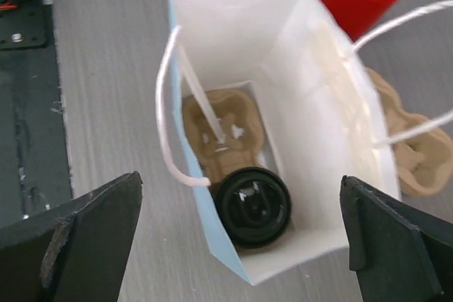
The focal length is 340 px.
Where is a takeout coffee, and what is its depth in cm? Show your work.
Location: (253, 205)
Endpoints: (236, 170), (272, 242)
Span in the image = √((272 - 236)² + (242 - 170)²) = 80 px
Physical span ≈ 8.6 cm
Distance from the camera = focal length × physical span / span in the image = 340 × 8.6 / 80 = 36.5 cm
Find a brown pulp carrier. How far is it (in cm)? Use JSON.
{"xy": [226, 128], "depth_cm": 49.0}
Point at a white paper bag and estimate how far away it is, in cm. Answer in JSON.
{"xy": [313, 99], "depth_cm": 34.2}
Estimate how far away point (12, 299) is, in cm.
6.8
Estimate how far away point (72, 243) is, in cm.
9.0
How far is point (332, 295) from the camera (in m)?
0.479
